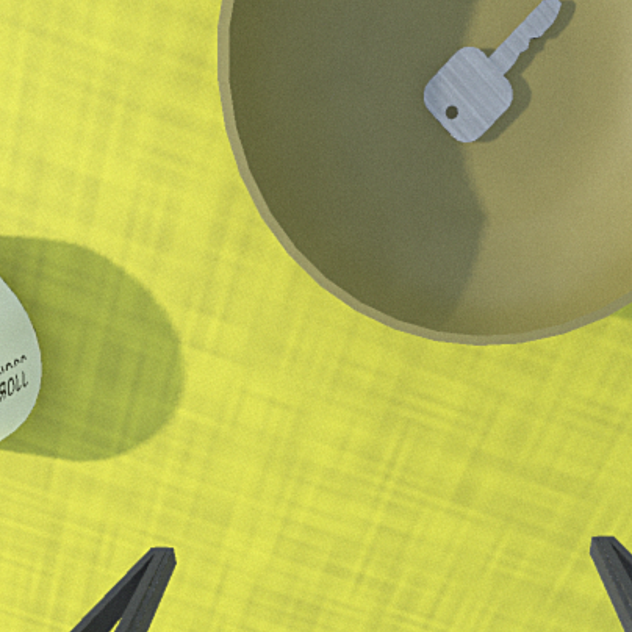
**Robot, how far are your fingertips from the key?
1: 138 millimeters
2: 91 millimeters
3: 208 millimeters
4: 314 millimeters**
1: 138 millimeters

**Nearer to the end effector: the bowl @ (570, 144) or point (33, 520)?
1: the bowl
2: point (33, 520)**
1: the bowl

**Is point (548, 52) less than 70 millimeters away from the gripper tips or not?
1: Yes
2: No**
2: No

